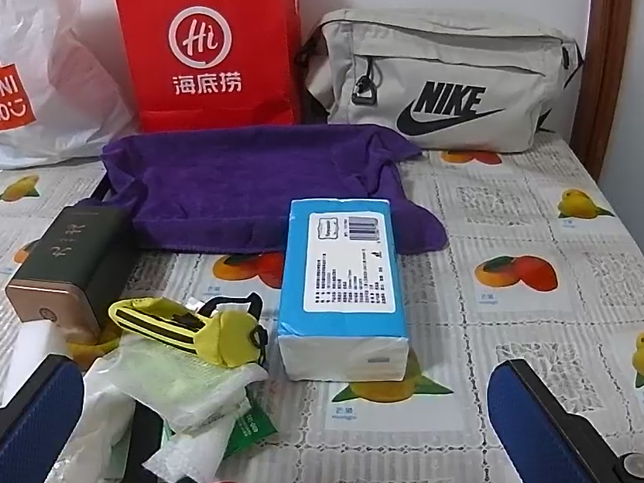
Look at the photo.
1. Suppose I mirror this picture across its vertical axis. Would the yellow pouch then appear on the left or right?
Right
2. Held up as a printed transparency and seen from its printed side, which side of the blue tissue pack would the yellow pouch be on, left or right?
Left
